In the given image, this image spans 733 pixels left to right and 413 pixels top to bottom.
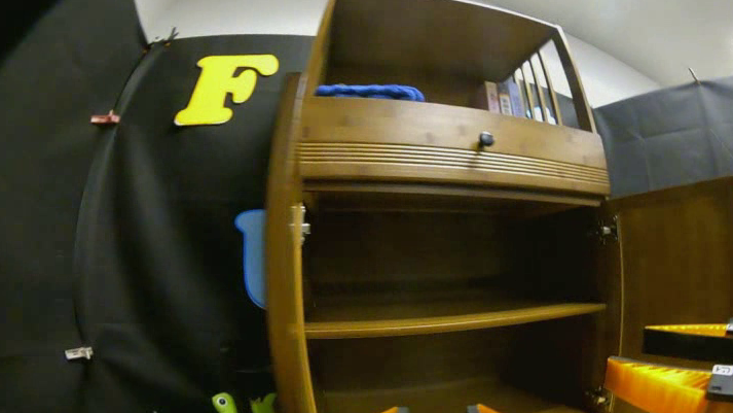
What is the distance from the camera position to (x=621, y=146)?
44.91 inches

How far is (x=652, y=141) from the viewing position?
99.8 centimetres

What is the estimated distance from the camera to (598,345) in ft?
1.524

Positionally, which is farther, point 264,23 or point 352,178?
point 264,23

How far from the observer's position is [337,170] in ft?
1.510

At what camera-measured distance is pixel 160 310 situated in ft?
2.364

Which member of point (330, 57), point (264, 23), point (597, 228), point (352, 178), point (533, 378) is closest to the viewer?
point (352, 178)

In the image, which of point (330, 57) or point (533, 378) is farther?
point (330, 57)

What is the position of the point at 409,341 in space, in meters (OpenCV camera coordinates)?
(0.105, 0.402, 0.795)

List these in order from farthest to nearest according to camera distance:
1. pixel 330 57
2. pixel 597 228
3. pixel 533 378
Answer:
pixel 330 57 → pixel 533 378 → pixel 597 228

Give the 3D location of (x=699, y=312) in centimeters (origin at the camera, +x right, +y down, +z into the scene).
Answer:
(47.5, 15.5, 26.6)

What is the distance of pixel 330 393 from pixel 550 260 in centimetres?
68.4

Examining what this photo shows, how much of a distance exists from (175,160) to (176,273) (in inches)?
13.56

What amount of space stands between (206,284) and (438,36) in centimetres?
94.6

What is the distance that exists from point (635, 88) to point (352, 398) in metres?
3.082

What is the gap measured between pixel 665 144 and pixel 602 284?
1030 millimetres

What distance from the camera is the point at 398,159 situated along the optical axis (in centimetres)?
47.6

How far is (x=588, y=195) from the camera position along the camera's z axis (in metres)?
0.509

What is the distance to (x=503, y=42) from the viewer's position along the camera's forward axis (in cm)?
75.9

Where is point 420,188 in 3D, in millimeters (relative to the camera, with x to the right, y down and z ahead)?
(79, -30, 478)

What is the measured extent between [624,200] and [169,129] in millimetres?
1132

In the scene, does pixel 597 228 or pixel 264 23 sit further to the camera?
pixel 264 23

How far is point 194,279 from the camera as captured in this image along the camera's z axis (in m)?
0.765
